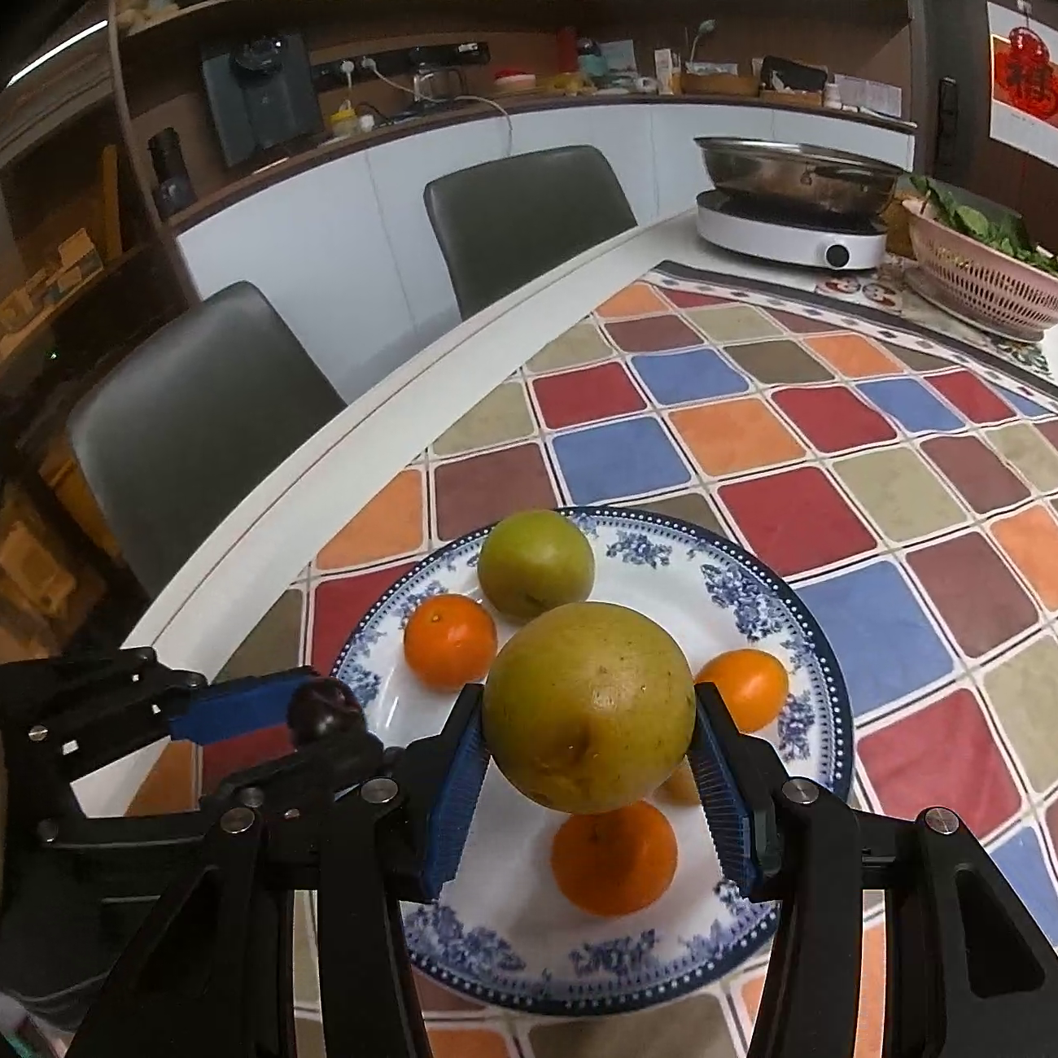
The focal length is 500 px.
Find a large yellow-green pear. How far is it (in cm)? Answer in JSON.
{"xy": [590, 709], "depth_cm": 8.9}
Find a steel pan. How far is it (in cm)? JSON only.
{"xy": [802, 176], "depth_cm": 36.7}
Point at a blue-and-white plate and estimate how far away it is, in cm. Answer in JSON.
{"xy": [810, 652], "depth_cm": 18.3}
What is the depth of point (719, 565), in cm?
21.6
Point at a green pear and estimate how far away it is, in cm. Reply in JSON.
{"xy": [537, 564], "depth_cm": 18.9}
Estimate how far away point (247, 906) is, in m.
0.045
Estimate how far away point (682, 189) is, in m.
1.326
